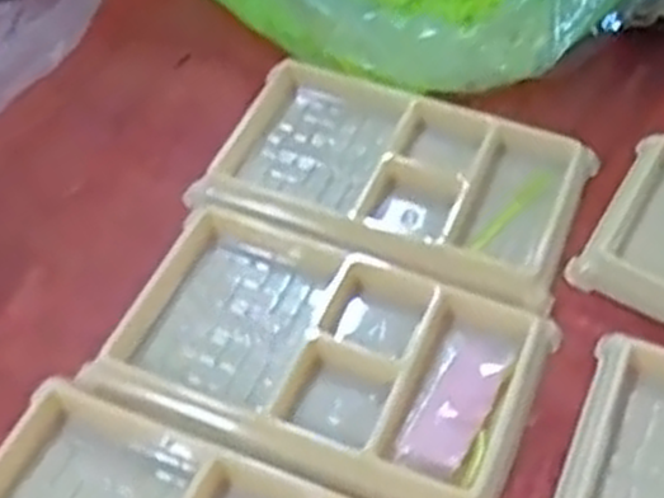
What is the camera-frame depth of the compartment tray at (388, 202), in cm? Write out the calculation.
Edges: (234, 129), (568, 231)
True span parallel to the image plane ≈ 13.2 cm
Span in the image = √((568 − 234)² + (231 − 129)²) = 349 px
Focal length ≈ 1000 px
Distance from the camera = focal length × true span / span in the image = 1000 × 13.2 / 349 = 37.8 cm
